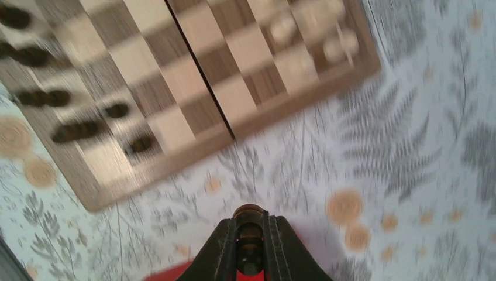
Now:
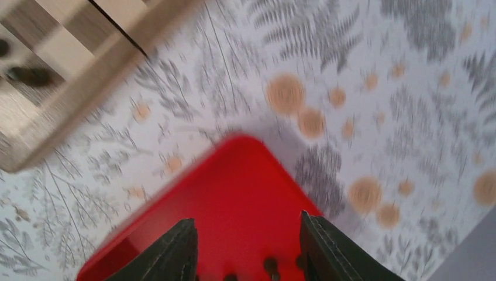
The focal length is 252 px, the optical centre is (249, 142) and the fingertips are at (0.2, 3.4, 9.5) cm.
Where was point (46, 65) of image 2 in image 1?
[152, 134]
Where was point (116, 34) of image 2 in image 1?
[220, 125]
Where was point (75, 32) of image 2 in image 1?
[187, 115]
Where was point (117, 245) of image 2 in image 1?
out of view
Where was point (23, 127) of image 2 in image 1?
[115, 180]
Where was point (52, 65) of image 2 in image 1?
[157, 136]
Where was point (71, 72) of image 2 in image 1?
[170, 147]
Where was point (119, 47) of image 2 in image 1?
[219, 138]
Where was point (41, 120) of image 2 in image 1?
[132, 179]
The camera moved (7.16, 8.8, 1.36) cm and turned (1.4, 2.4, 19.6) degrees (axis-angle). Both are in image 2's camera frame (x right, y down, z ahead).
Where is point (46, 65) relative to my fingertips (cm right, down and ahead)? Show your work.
Same point in image 1: (152, 134)
Lens distortion: small
Without the rotation = (152, 134) rotated by (-1.4, -2.4, -19.6) degrees = (144, 175)
Shift in y = 175 − 65 = 110 px
Pixels from centre = 175 − 142 = 33 px
Depth = (focal length × move down − pixels from centre × move ahead) ÷ shift = (252 × 8.8 − 33 × 1.36) ÷ 110 = (2217.6 − 44.88) ÷ 110 = 2172.72 ÷ 110 = 19.8 cm
Right of the camera ≈ -16.2 cm
Down from the camera ≈ -6.2 cm
From the fingertips = (right, down, depth) − fingertips = (-16.2, -6.2, 19.8) − (0.2, 3.4, 9.5) = (-16.4, -9.6, 10.3) cm
Between the fingers? no
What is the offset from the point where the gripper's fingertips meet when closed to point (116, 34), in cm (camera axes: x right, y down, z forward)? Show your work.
Same point in image 1: (220, 125)
Lens distortion: small
Without the rotation = (220, 125) rotated by (-1.4, -2.4, -19.6) degrees = (206, 144)
Shift in y = 144 − 34 = 110 px
Pixels from centre = 144 − 142 = 2 px
Depth = (focal length × move down − pixels from centre × move ahead) ÷ shift = (252 × 8.8 − 2 × 1.36) ÷ 110 = (2217.6 − 2.72) ÷ 110 = 2214.88 ÷ 110 = 20.1 cm
Right of the camera ≈ -10.7 cm
Down from the camera ≈ -8.8 cm
From the fingertips = (right, down, depth) − fingertips = (-10.7, -8.8, 20.1) − (0.2, 3.4, 9.5) = (-10.9, -12.2, 10.6) cm
Between the fingers? no
